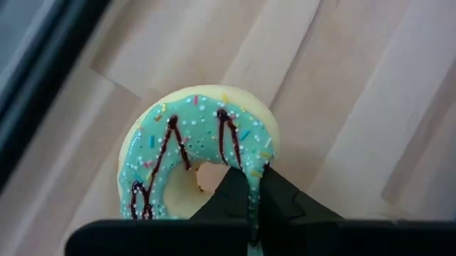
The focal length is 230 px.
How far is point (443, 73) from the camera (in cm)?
15.3
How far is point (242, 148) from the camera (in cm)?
8.7
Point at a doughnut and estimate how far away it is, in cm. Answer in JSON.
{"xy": [209, 124], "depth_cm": 8.8}
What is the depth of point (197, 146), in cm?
9.1
